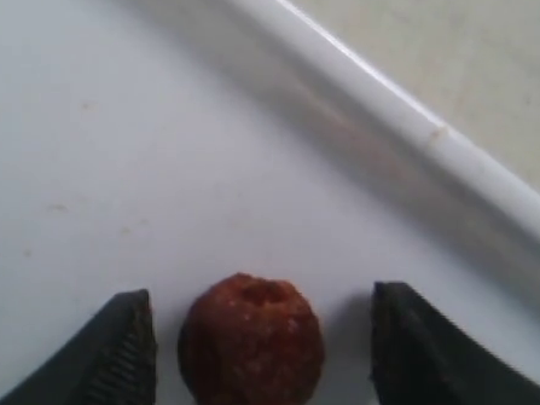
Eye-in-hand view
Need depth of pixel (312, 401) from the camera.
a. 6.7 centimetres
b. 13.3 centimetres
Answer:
b. 13.3 centimetres
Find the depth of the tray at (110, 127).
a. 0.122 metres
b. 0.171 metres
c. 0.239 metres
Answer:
a. 0.122 metres
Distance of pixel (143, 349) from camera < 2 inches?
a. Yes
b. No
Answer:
b. No
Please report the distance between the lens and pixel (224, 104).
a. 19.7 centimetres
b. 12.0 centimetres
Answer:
b. 12.0 centimetres
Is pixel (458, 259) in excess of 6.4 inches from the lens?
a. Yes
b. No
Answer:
b. No
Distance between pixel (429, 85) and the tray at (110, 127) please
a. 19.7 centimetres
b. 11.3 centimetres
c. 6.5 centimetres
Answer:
c. 6.5 centimetres
